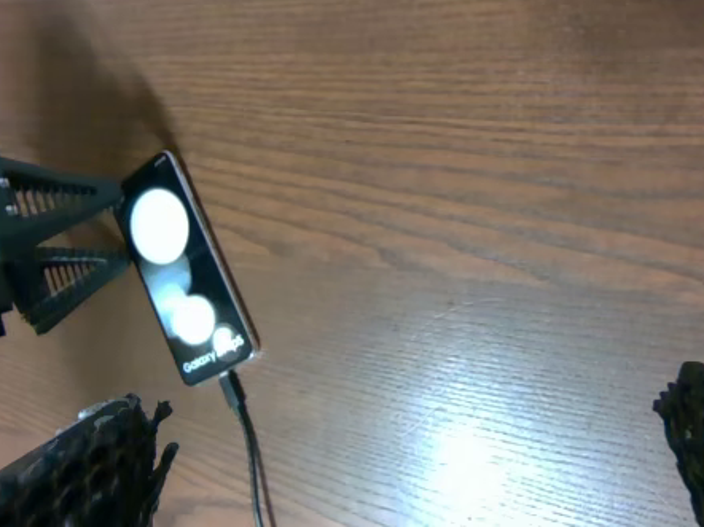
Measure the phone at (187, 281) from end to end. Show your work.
Physical size ≈ 16.2 cm
Edges: (140, 168), (224, 369)
Size in the image = √((224 - 140)² + (369 - 168)²) = 218 px
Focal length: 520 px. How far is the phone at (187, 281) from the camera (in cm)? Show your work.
Depth = focal length × physical size / size in the image = 520 × 16.2 / 218 = 38.6 cm
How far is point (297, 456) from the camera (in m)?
0.35
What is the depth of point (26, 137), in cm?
43.9
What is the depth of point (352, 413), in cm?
33.5
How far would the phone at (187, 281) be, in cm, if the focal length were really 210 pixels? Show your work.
Depth = focal length × physical size / size in the image = 210 × 16.2 / 218 = 15.6 cm
